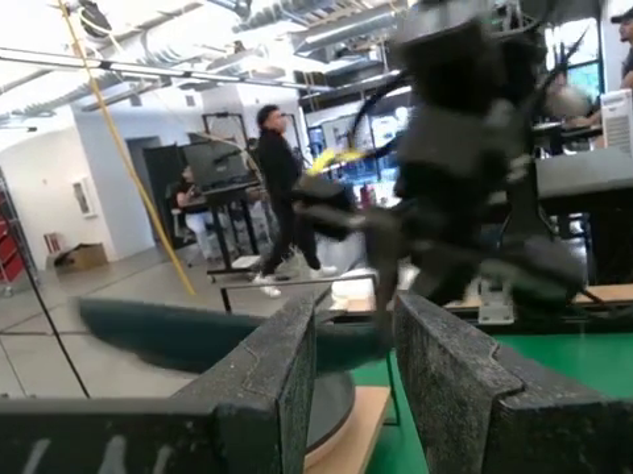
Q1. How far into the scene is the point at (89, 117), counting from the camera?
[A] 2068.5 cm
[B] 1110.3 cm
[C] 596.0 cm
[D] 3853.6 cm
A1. C

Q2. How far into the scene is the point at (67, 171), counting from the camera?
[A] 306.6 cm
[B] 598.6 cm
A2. B

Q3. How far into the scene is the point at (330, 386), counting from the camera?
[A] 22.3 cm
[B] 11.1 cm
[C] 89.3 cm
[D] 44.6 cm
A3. D

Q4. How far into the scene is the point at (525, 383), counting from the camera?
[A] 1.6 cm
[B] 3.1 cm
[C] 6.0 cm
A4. C

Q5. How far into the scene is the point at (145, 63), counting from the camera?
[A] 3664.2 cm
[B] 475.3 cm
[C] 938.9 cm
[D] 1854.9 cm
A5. B

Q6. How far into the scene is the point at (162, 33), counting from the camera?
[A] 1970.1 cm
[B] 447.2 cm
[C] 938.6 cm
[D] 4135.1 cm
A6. B

